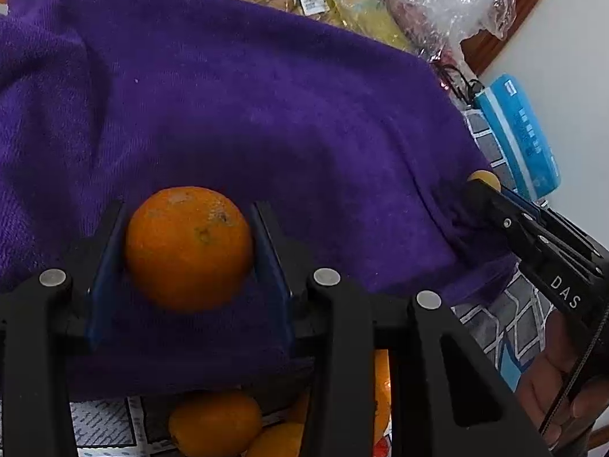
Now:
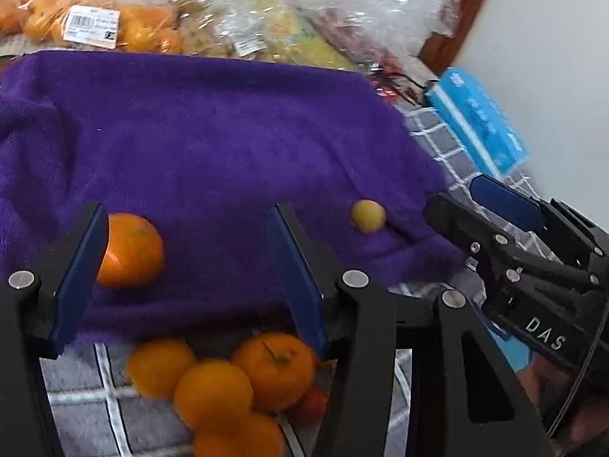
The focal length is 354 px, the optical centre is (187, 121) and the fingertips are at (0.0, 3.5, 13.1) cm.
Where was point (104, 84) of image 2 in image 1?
[146, 21]
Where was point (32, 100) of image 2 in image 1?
[53, 32]
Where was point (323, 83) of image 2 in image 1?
[389, 62]
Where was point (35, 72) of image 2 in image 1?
out of view
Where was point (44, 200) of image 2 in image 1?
[61, 177]
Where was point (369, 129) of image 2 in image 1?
[429, 124]
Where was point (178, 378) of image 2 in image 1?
[248, 442]
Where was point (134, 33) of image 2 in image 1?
out of view
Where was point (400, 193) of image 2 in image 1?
[456, 202]
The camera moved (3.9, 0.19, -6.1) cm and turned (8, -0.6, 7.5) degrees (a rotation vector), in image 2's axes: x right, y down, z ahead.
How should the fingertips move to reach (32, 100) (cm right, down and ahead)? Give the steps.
Match in image 1: (53, 32)
Lens distortion: too large to triangulate
Depth by eye ≈ 22.6 cm
Right of the camera ≈ -10.7 cm
Down from the camera ≈ -1.4 cm
Offset = (right, down, depth) − fingertips = (-10.7, -1.4, 22.6) − (0.0, 3.5, 13.1) = (-10.7, -4.9, 9.5) cm
Between the fingers? no
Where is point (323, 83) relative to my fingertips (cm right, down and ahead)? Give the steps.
Match in image 1: (389, 62)
Lens distortion: too large to triangulate
Depth by eye ≈ 33.8 cm
Right of the camera ≈ 13.8 cm
Down from the camera ≈ -3.9 cm
Offset = (right, down, depth) − fingertips = (13.8, -3.9, 33.8) − (0.0, 3.5, 13.1) = (13.8, -7.4, 20.7) cm
Between the fingers? no
